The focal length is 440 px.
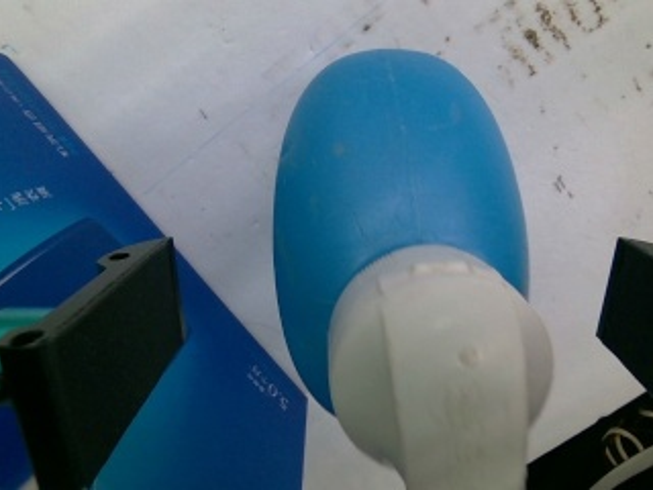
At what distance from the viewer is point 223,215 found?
24.7 cm

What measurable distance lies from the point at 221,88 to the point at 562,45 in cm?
17.8

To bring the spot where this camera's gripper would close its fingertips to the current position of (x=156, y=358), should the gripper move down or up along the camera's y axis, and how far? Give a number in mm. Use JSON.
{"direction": "down", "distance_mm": 20}

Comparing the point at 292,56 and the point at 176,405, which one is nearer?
the point at 176,405

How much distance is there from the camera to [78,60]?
8.78 inches

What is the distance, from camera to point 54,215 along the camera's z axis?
0.571ft

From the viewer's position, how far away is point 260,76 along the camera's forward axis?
227 mm

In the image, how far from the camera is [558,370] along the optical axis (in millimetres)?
281

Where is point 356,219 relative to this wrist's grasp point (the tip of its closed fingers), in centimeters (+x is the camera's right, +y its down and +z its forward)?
(-1.1, -0.6, -3.8)

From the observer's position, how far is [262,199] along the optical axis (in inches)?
9.65

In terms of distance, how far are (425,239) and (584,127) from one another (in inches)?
8.54

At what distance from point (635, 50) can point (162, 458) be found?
289mm

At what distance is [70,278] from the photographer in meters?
0.160

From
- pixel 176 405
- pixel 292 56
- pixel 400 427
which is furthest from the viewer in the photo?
pixel 292 56

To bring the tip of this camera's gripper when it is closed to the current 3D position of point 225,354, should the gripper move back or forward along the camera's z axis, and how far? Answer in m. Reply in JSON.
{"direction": "forward", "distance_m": 0.115}

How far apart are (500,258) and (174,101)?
0.658 feet

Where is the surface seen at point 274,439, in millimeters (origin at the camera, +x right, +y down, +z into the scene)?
(-25, 95, 218)

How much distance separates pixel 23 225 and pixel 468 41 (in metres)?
0.213

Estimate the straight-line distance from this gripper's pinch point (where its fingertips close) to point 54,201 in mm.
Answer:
142

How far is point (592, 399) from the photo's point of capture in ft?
0.943

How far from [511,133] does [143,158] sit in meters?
0.197

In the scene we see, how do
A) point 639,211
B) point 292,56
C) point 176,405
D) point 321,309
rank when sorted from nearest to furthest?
point 321,309 → point 176,405 → point 292,56 → point 639,211

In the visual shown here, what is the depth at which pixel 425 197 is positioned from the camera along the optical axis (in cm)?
7.4

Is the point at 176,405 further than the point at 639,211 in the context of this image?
No

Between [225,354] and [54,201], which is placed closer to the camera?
[54,201]

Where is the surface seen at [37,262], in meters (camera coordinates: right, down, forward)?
(-0.095, 0.006, 0.151)

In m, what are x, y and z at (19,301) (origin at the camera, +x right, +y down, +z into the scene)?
(-0.091, 0.017, 0.136)
